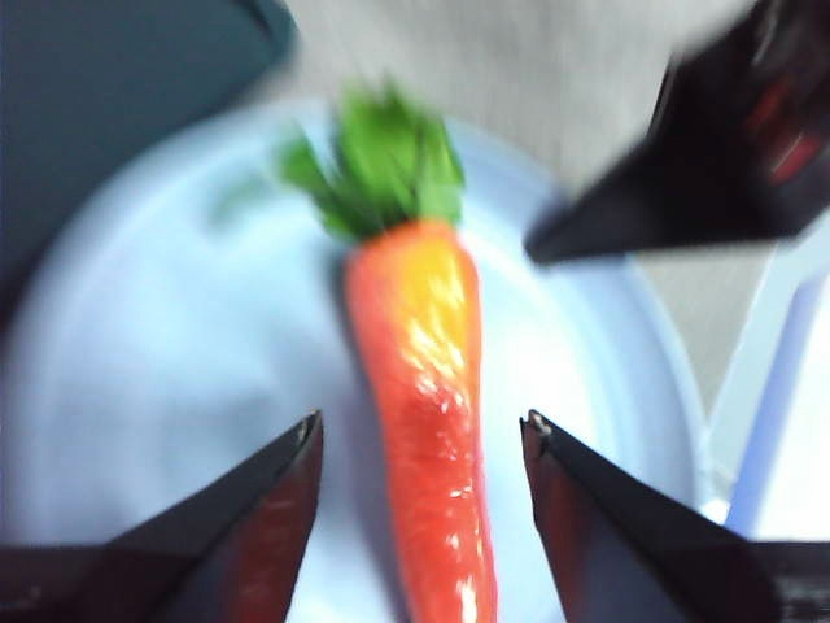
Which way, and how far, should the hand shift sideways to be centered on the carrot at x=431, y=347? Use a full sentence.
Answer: I need to move sideways to line up with the carrot at x=431, y=347, and the move is 1 millimetre to the right.
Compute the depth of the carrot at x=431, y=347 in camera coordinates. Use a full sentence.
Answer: The distance from the camera to the carrot at x=431, y=347 comes out to 190 millimetres.
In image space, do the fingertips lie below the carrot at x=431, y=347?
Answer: Yes.
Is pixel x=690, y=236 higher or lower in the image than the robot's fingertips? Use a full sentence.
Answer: Pixel x=690, y=236 is higher in the image.
